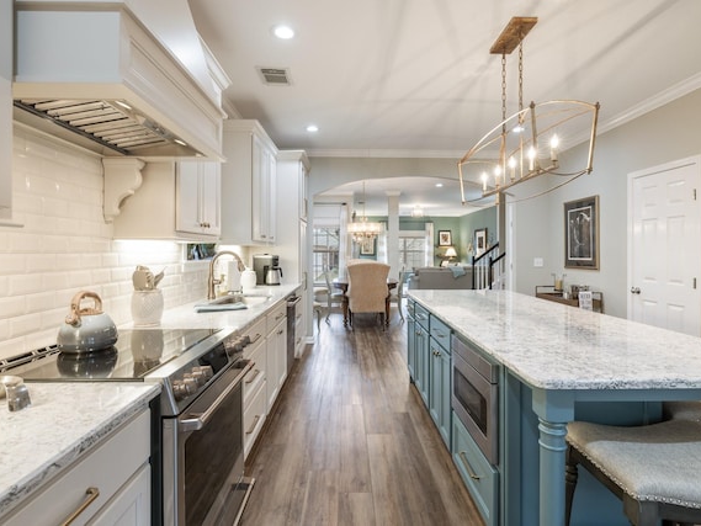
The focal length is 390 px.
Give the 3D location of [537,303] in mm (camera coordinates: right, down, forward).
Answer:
(1381, 300, 2898)

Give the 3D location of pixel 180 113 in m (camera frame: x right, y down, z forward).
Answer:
(-0.64, -0.57, 1.49)

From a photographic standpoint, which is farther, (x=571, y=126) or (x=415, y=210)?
(x=415, y=210)

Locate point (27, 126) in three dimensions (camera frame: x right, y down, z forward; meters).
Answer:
(-1.19, -0.51, 1.46)

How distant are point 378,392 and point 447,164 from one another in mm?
3343

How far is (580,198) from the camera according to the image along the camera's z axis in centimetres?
487

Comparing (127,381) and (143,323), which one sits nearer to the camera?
(127,381)

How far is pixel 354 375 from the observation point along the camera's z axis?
13.2 ft

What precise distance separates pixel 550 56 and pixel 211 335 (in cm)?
292

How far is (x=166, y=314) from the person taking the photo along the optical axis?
2.38 meters

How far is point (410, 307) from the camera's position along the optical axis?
3612 millimetres

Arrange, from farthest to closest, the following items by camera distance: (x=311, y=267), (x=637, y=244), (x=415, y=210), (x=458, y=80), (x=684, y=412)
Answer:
(x=415, y=210), (x=311, y=267), (x=637, y=244), (x=458, y=80), (x=684, y=412)

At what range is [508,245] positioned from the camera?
574 centimetres

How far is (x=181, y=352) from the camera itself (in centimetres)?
143

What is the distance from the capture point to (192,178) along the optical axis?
7.37 ft

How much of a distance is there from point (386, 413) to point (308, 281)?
98.7 inches

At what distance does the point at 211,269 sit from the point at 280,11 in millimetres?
1784

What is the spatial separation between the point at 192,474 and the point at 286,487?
98cm

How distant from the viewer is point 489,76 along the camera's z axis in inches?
123

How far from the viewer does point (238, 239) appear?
3.43m

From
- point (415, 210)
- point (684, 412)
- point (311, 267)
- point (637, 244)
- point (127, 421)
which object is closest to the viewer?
point (127, 421)

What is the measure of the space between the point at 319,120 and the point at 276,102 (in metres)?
0.59
